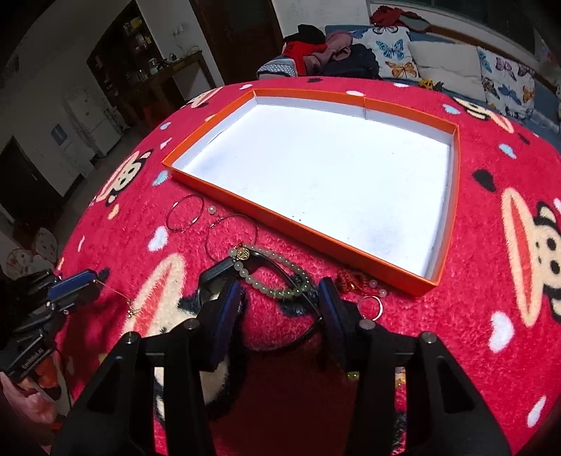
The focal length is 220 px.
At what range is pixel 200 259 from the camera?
0.175 metres

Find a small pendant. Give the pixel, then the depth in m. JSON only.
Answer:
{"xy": [132, 312], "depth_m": 0.160}

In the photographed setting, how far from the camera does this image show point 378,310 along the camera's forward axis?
0.123 meters

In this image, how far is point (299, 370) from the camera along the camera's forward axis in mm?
112

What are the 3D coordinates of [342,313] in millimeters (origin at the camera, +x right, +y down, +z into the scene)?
(27, 37, 87)

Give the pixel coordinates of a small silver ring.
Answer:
(381, 309)

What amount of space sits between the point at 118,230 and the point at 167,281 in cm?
14.7

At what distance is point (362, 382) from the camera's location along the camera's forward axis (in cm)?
5.1

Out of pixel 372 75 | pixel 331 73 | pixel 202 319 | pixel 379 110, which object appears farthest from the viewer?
pixel 331 73

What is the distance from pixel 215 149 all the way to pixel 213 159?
21 mm

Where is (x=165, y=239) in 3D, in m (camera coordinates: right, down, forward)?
(-0.119, 0.010, 0.199)

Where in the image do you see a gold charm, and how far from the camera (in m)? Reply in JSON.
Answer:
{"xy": [242, 253], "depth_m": 0.140}

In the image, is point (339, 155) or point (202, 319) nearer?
point (202, 319)

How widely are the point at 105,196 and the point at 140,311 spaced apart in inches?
11.99

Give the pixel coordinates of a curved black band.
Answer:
(219, 272)

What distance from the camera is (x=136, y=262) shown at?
0.193m

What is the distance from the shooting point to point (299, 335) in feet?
0.410

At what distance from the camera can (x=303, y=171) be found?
0.657ft

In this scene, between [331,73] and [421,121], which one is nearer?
[421,121]

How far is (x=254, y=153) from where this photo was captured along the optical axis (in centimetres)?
23.5

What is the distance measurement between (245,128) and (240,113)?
0.156ft
